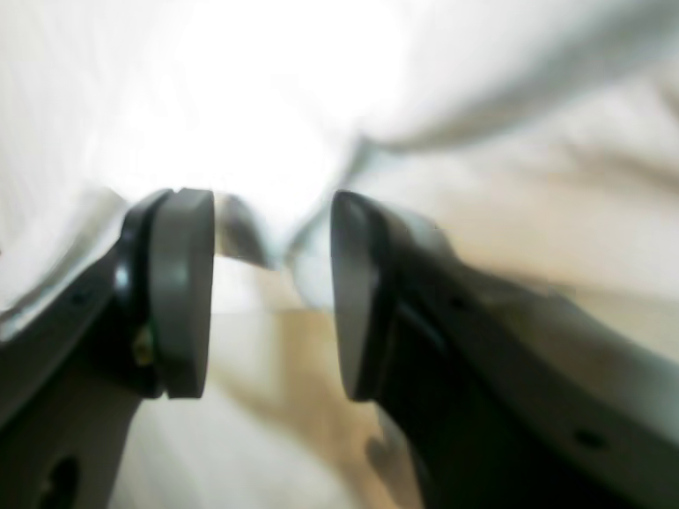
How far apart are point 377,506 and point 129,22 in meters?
0.20

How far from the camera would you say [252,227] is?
0.15 meters

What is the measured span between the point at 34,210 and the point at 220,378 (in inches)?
10.19

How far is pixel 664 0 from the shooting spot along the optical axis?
8.1cm

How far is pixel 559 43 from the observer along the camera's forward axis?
0.09 meters

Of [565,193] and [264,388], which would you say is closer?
[565,193]

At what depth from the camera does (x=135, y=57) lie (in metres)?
0.19

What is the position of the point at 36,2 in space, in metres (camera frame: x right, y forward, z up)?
(-0.165, 0.244, 0.138)

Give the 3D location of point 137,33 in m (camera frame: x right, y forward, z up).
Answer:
(-0.079, 0.182, 0.087)

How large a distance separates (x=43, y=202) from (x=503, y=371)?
0.36 m

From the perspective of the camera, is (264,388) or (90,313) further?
(264,388)

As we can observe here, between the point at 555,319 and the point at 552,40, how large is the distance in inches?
2.07

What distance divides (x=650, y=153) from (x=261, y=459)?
17.3 centimetres

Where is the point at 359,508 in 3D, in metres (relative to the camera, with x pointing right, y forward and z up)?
(0.006, 0.160, -0.084)

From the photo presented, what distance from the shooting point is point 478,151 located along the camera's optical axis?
10.6cm

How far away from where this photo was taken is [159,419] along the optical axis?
0.888ft

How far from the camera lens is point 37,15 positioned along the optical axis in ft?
0.82

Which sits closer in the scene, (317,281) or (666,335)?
(666,335)

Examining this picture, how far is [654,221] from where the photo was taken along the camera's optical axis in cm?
8.9

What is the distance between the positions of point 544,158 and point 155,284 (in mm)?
77

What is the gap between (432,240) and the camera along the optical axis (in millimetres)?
117

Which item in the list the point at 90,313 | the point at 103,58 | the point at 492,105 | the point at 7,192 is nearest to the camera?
the point at 90,313

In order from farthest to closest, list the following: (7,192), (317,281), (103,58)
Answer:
(7,192)
(103,58)
(317,281)
